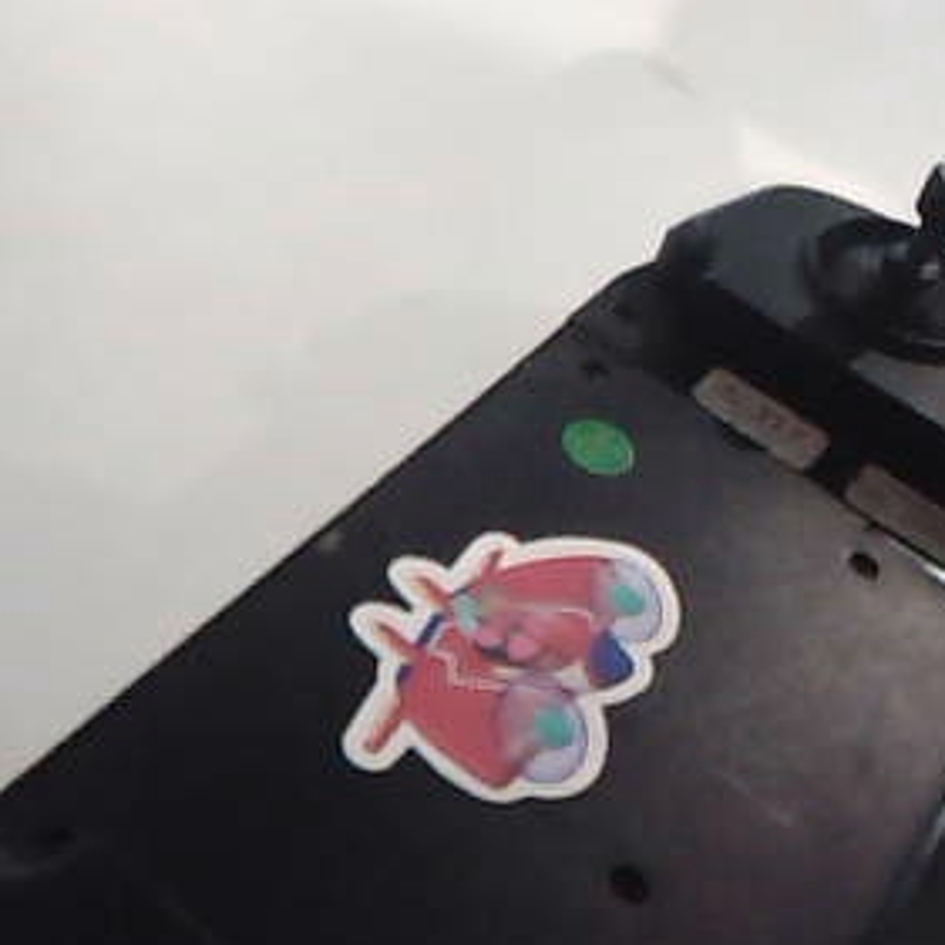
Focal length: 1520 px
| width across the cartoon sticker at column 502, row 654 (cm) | 3 |
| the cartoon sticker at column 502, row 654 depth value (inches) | 7 |
